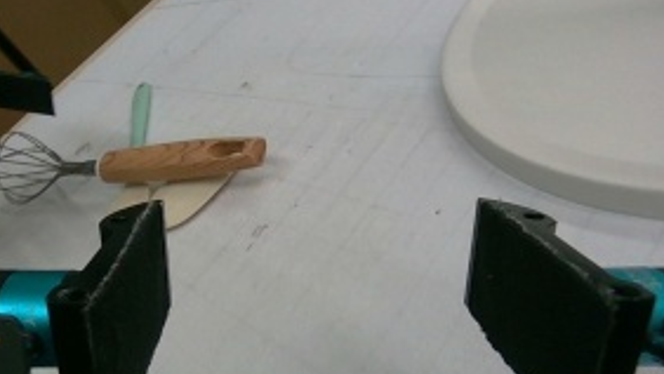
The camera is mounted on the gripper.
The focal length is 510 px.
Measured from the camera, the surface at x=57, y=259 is 0.298 m away.
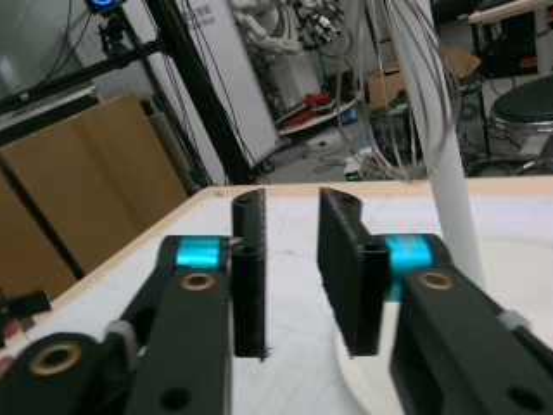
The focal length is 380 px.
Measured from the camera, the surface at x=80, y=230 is 1.859 m away.
